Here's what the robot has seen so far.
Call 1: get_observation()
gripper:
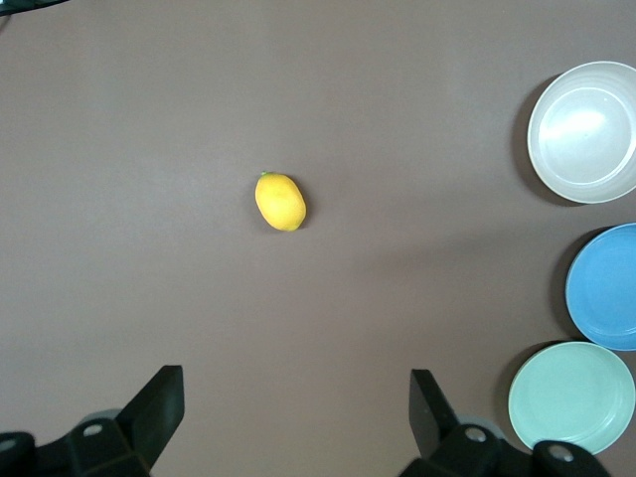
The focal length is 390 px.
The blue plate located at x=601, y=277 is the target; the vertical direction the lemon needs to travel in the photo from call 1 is down.
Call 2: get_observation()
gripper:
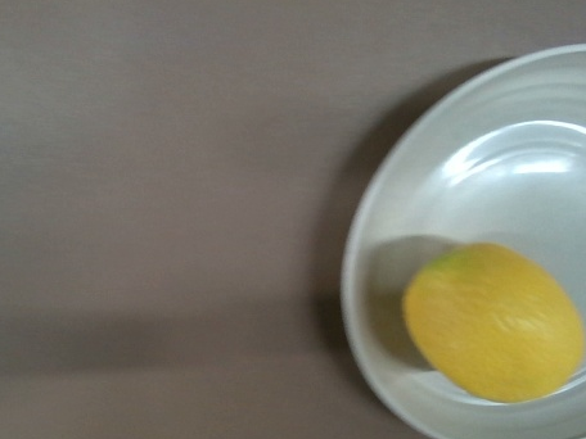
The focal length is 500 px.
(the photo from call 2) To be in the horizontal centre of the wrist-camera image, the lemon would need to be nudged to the left.
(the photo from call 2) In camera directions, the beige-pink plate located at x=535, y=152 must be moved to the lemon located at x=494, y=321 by 1 in to the left, 3 in down and 1 in back.
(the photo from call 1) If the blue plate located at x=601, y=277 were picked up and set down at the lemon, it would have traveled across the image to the left.
